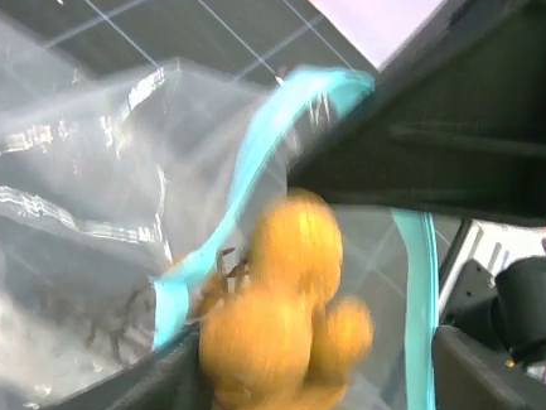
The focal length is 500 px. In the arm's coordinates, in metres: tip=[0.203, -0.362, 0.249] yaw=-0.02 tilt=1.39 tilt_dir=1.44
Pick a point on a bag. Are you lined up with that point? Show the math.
Bag: pixel (73, 199)
Where the gripper would land, going straight down: (325, 335)
Gap right in the picture ≈ -0.084 m
Gap up in the picture ≈ 0.158 m
Picture right, in the arm's axes = (cos(yaw), sin(yaw)) = (cos(-0.02), sin(-0.02)) = (1.000, -0.020)
Picture up, in the arm's axes = (-sin(yaw), cos(yaw)) = (0.020, 1.000)
Move = gap right × picture right + gap up × picture up = -0.084 × (1.000, -0.020) + 0.158 × (0.020, 1.000) = (-0.081, 0.160) m
Target = tip + move = (0.203, -0.362) + (-0.081, 0.160) = (0.122, -0.202) m
Length of the move = √((-0.081)² + 0.160²) = 0.179 m
Lined up (within 0.02 m)? 0.179 ≥ 0.02, so no
